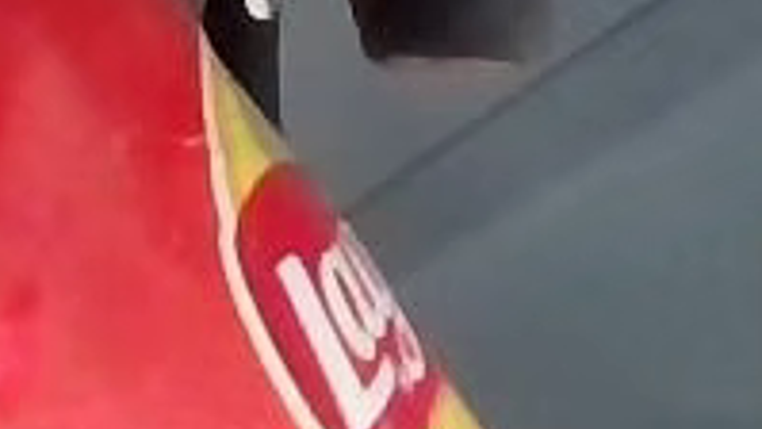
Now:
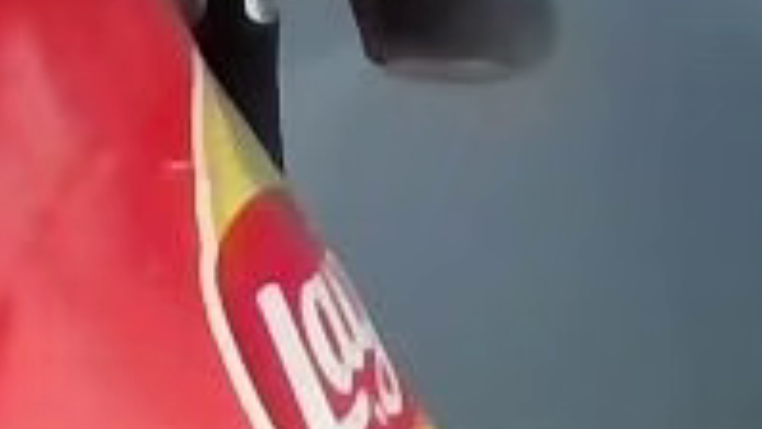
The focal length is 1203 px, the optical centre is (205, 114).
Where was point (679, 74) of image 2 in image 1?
out of view
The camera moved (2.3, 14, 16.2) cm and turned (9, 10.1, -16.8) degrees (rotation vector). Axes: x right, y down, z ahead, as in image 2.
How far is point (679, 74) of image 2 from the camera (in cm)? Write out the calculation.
In image 1: out of view, so can't triangulate
Estimated depth: about 27.9 cm
